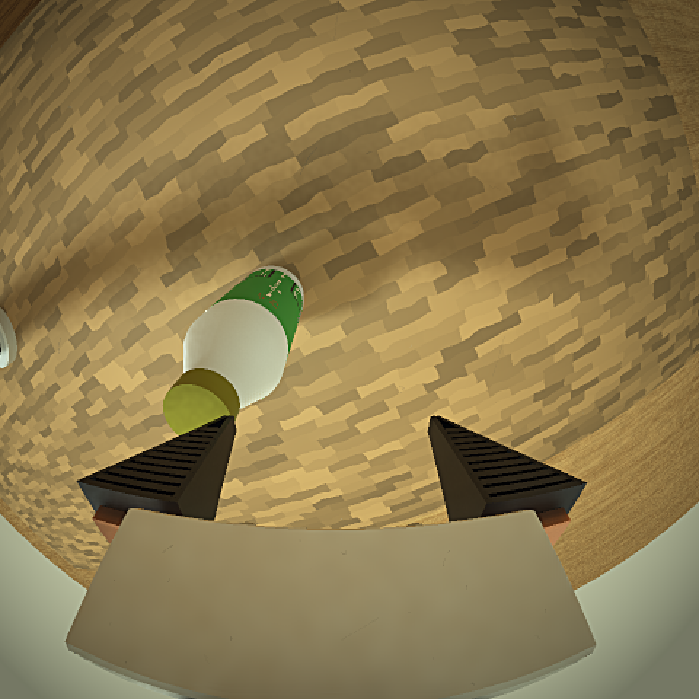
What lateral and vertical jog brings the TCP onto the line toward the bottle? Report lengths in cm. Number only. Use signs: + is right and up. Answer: [-4.2, 1.4]
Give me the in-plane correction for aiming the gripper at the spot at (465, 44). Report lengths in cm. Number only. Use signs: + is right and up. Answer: [11.3, 23.7]
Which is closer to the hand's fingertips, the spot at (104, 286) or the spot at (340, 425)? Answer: spot at (340, 425)
